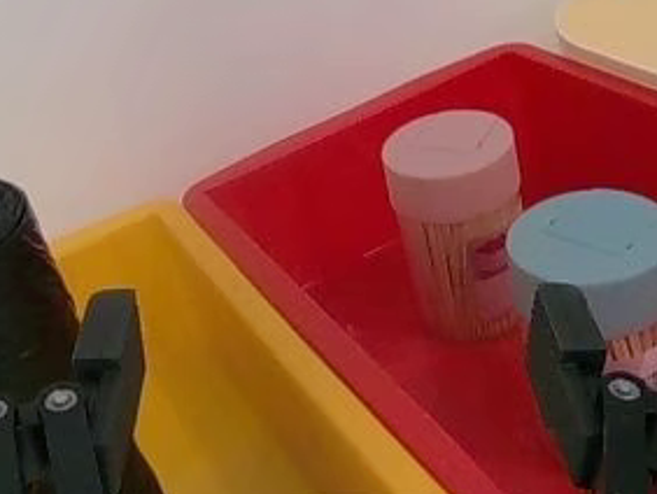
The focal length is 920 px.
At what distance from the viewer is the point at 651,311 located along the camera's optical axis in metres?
0.274

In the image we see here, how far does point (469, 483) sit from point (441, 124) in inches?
6.86

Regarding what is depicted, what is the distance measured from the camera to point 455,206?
1.136 feet

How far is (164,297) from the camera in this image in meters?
0.398

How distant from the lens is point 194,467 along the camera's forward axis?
1.179ft

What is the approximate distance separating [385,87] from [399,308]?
145mm

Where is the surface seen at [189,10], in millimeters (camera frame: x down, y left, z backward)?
(-111, 65, -430)

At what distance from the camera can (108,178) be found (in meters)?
0.434

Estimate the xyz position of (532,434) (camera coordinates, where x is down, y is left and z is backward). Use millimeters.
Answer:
(69, -75, -340)

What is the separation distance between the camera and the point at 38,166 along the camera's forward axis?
414 mm

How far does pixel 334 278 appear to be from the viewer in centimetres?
44.3

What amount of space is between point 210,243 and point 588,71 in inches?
7.63

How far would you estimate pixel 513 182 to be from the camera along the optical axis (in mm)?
360

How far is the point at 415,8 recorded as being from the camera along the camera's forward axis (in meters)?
0.502

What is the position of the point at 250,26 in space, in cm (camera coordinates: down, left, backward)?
(-10.8, 3.8, -44.9)
